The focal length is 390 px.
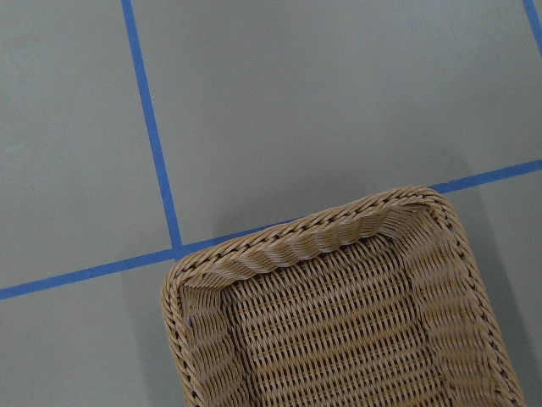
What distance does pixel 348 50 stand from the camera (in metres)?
0.405

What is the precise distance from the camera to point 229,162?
39.6 centimetres

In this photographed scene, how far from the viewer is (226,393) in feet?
1.106

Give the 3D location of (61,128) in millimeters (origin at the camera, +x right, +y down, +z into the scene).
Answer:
(-218, -80, 408)

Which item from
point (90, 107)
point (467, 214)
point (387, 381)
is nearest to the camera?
point (387, 381)

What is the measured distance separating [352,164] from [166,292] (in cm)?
21.3

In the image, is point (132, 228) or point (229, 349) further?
point (132, 228)

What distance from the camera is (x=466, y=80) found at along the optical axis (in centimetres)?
39.6

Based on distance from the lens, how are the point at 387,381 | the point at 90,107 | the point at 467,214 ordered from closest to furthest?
the point at 387,381
the point at 467,214
the point at 90,107

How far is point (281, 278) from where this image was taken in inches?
14.53

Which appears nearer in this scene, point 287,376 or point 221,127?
point 287,376

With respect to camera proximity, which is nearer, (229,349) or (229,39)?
(229,349)

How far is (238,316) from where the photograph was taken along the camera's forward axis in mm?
364

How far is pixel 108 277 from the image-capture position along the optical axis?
0.388 meters

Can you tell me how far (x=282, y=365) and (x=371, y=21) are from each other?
1.156 feet

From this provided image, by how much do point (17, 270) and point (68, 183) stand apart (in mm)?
99

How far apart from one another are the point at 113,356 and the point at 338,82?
35.0 cm

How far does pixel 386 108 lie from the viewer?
396 mm

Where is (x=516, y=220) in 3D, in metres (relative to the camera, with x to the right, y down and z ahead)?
(0.236, 0.014, 0.378)

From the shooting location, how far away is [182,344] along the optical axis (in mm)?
312

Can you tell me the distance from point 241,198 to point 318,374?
0.583 feet

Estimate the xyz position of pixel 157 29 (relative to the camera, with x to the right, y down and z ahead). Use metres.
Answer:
(-0.121, -0.186, 0.416)

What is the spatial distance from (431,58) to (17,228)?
455 millimetres
